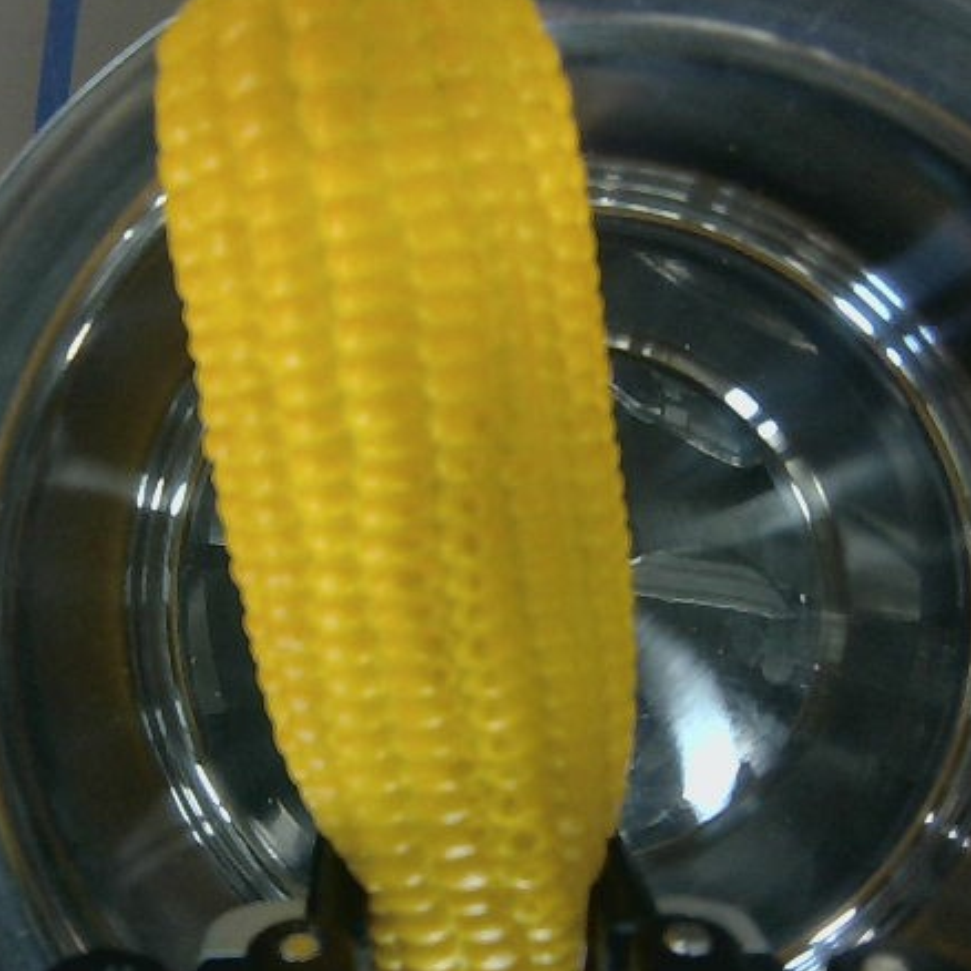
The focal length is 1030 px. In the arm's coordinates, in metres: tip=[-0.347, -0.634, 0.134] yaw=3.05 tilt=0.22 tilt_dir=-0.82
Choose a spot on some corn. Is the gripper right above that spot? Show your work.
Corn: pixel (382, 240)
Going straight down, the gripper lands at: (459, 857)
Gap right in the picture ~ -0.004 m
Gap up in the picture ~ 0.084 m
Picture right, in the arm's axes = (cos(yaw), sin(yaw)) = (cos(3.05), sin(3.05)) = (-0.996, 0.091)
Picture up, in the arm's axes = (-sin(yaw), cos(yaw)) = (-0.091, -0.996)
Move = gap right * picture right + gap up * picture up = -0.004 * (-0.996, 0.091) + 0.084 * (-0.091, -0.996) = (-0.004, -0.084) m
Target = tip + move = (-0.347, -0.634) + (-0.004, -0.084) = (-0.351, -0.718) m
Length of the move = sqrt((-0.004)**2 + (-0.084)**2) = 0.084 m
Lined up (within 0.02 m)? 0.084 >= 0.02, so no
